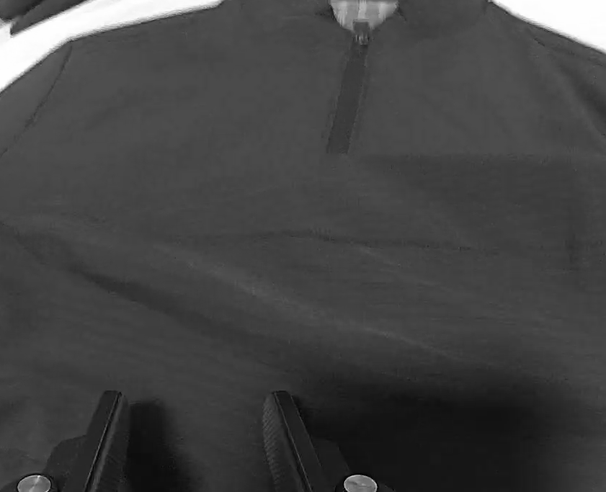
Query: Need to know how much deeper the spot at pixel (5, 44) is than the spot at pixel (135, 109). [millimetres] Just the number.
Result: 166
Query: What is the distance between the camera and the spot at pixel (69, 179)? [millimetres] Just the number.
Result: 200
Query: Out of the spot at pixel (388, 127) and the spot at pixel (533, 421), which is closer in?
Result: spot at pixel (533, 421)
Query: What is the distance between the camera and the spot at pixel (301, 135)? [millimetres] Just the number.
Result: 208
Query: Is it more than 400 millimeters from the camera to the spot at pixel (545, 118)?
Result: no
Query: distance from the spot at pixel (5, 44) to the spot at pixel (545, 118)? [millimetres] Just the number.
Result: 531
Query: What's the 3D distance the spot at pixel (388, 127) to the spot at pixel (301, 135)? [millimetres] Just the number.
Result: 43
